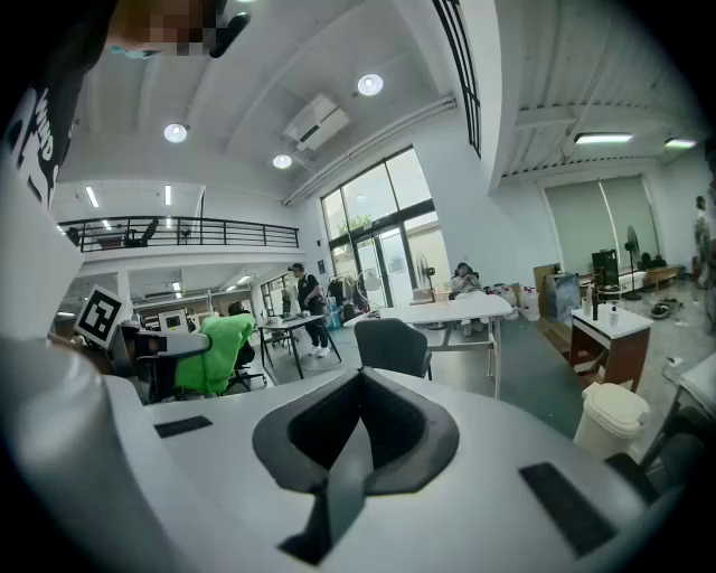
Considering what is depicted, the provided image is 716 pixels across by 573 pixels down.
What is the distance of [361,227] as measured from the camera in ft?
16.28

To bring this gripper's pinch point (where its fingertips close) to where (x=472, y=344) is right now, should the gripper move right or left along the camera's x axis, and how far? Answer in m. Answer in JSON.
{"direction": "right", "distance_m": 0.861}

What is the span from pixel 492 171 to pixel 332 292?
4793mm

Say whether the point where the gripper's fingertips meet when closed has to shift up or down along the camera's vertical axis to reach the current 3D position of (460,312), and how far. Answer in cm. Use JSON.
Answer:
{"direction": "down", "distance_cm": 12.4}

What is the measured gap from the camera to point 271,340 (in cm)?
268.5

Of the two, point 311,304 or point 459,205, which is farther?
point 459,205

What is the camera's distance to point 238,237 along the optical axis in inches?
175.44

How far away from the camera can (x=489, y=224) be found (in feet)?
9.60

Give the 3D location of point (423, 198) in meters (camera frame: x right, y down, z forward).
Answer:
(1.667, -2.200, 3.889)

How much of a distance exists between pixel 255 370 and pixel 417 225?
4.72m

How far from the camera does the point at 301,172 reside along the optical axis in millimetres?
5534

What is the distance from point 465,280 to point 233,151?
7.12 metres

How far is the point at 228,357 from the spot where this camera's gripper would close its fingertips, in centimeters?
21.7

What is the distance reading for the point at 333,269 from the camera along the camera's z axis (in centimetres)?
572.2

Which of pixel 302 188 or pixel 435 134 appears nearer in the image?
pixel 435 134

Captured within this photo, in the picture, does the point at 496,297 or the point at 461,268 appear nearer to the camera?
the point at 496,297

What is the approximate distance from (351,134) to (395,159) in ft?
5.01

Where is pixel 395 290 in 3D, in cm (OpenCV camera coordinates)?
(103.3, 15.2, 459.5)

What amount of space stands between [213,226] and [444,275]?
6386 millimetres

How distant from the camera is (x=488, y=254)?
9.952 feet

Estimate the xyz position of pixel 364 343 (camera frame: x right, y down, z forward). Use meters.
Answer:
(0.037, 0.352, 0.992)

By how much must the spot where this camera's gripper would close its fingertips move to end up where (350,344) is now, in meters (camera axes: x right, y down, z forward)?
(-0.132, 1.077, 3.018)

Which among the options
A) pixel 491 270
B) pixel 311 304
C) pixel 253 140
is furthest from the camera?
pixel 253 140

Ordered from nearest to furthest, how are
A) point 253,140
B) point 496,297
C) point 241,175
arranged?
point 496,297
point 253,140
point 241,175

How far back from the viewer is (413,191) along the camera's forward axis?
401.1 cm

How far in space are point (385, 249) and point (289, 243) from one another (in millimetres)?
3555

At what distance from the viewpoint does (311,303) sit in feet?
8.82
